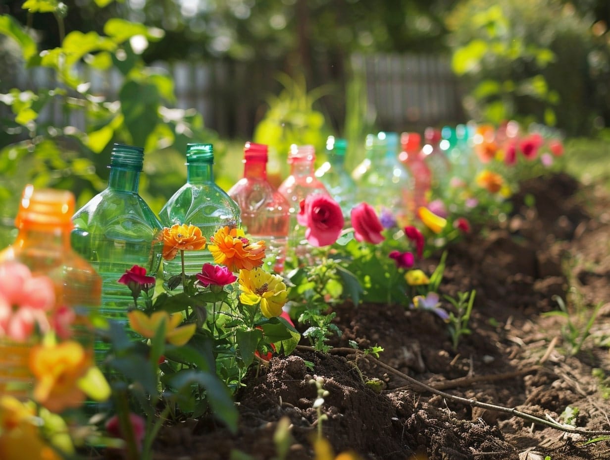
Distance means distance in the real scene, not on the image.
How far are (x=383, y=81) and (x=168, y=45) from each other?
5106 millimetres

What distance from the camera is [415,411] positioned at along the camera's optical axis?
1.57 meters

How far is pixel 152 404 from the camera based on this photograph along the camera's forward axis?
3.66 feet

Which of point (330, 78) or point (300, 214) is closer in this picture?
point (300, 214)

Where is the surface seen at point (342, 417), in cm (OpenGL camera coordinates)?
(7, -37, -131)

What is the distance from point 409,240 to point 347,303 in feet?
1.94

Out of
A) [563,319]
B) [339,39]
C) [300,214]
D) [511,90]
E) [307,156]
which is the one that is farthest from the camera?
[339,39]

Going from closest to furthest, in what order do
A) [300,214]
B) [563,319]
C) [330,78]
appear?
1. [300,214]
2. [563,319]
3. [330,78]

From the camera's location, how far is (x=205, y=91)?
41.4 feet

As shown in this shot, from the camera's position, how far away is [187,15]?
16531mm

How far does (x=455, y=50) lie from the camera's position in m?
8.27

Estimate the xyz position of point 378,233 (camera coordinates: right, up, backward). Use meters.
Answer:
(0.22, -0.01, -1.96)

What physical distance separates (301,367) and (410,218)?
177 centimetres

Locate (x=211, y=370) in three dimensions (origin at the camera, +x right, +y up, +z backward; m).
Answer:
(-0.17, -0.25, -1.18)

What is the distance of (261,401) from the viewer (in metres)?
1.31

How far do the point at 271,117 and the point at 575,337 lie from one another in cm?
320

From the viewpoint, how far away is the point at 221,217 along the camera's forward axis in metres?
1.66

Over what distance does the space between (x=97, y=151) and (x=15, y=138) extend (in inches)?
13.6

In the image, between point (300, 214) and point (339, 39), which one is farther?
point (339, 39)

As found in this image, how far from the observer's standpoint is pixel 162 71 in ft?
10.9

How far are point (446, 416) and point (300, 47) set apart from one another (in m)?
11.1

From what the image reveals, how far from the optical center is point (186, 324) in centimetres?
130

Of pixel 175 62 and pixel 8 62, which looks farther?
pixel 175 62
